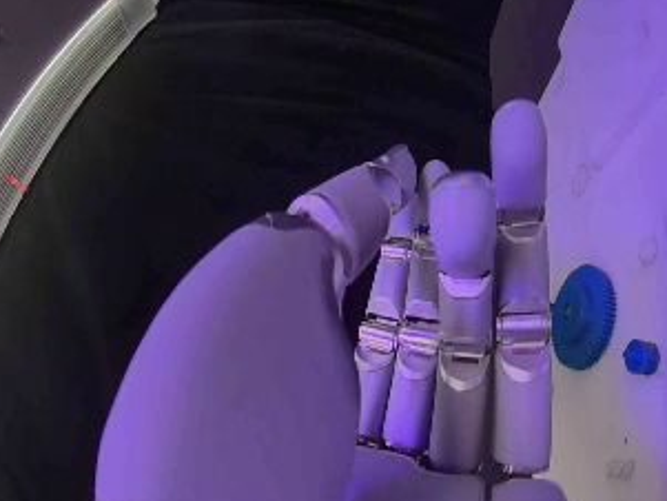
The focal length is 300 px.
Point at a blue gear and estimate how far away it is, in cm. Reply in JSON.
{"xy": [583, 318], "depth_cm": 15.2}
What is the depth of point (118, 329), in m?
0.72
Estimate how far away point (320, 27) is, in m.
1.04
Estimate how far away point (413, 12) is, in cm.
101.7
